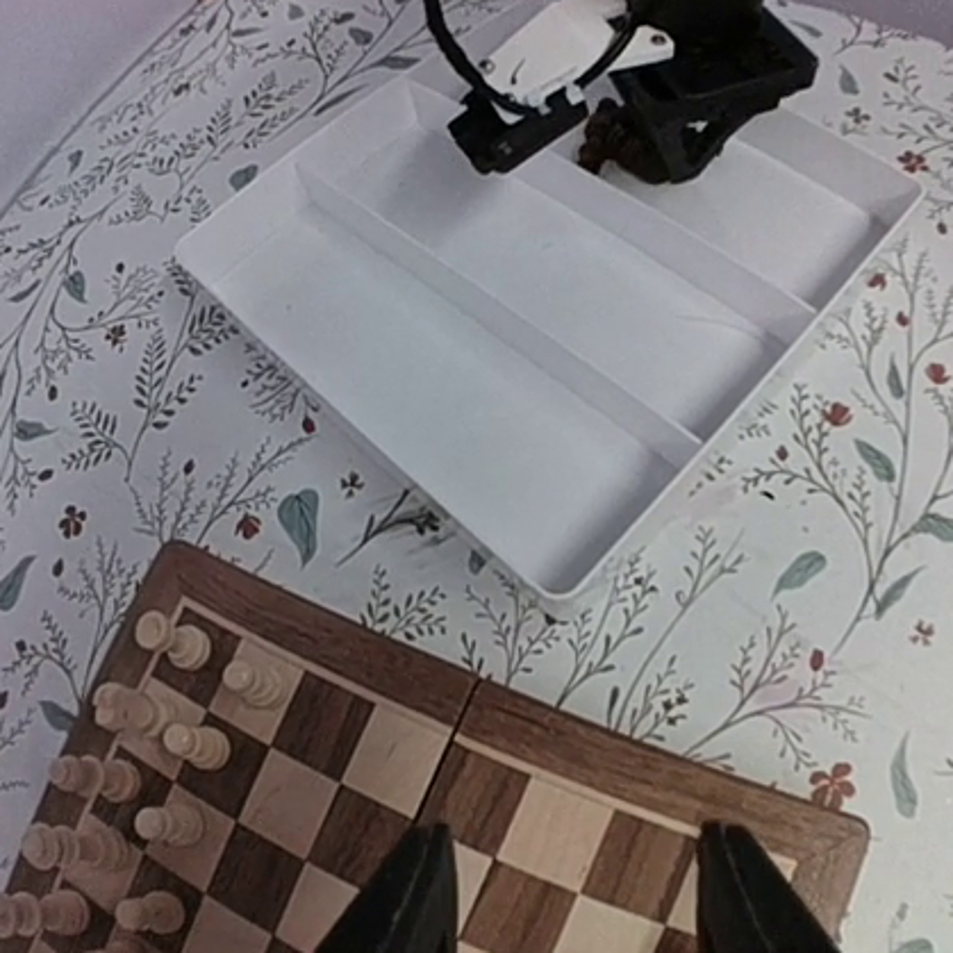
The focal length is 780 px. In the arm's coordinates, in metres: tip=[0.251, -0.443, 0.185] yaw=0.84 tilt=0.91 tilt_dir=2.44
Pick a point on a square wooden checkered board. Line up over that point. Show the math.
Square wooden checkered board: pixel (572, 817)
Where the gripper would land: (596, 839)
Offset right in the image ≈ -0.008 m
Offset up in the image ≈ 0.006 m
Image right, in the arm's axes = (cos(yaw), sin(yaw)) = (cos(0.84), sin(0.84)) = (0.667, 0.745)
Image up, in the arm's axes = (-sin(yaw), cos(yaw)) = (-0.745, 0.667)
Move = offset right * image right + offset up * image up = -0.008 * (0.667, 0.745) + 0.006 * (-0.745, 0.667) = (-0.010, -0.002) m
Target = tip + move = (0.251, -0.443) + (-0.010, -0.002) = (0.241, -0.445) m
Length of the move = sqrt((-0.010)^2 + (-0.002)^2) = 0.010 m
Lined up already (within 0.02 m)? 0.010 < 0.02, so yes
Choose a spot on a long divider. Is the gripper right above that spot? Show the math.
Long divider: pixel (674, 442)
Where the gripper would land: (596, 839)
Offset right in the image ≈ 0.031 m
Offset up in the image ≈ 0.146 m
Image right, in the arm's axes = (cos(yaw), sin(yaw)) = (cos(0.84), sin(0.84)) = (0.667, 0.745)
Image up, in the arm's axes = (-sin(yaw), cos(yaw)) = (-0.745, 0.667)
Move = offset right * image right + offset up * image up = 0.031 * (0.667, 0.745) + 0.146 * (-0.745, 0.667) = (-0.088, 0.120) m
Target = tip + move = (0.251, -0.443) + (-0.088, 0.120) = (0.163, -0.323) m
Length of the move = sqrt((-0.088)^2 + 0.120^2) = 0.149 m
Lined up (within 0.02 m)? 0.149 >= 0.02, so no
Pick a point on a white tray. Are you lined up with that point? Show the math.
White tray: pixel (537, 337)
Where the gripper would land: (596, 839)
Offset right in the image ≈ -0.023 m
Offset up in the image ≈ 0.196 m
Image right, in the arm's axes = (cos(yaw), sin(yaw)) = (cos(0.84), sin(0.84)) = (0.667, 0.745)
Image up, in the arm's axes = (-sin(yaw), cos(yaw)) = (-0.745, 0.667)
Move = offset right * image right + offset up * image up = -0.023 * (0.667, 0.745) + 0.196 * (-0.745, 0.667) = (-0.161, 0.114) m
Target = tip + move = (0.251, -0.443) + (-0.161, 0.114) = (0.090, -0.329) m
Length of the move = sqrt((-0.161)^2 + 0.114^2) = 0.197 m
Lined up (within 0.02 m)? 0.197 >= 0.02, so no
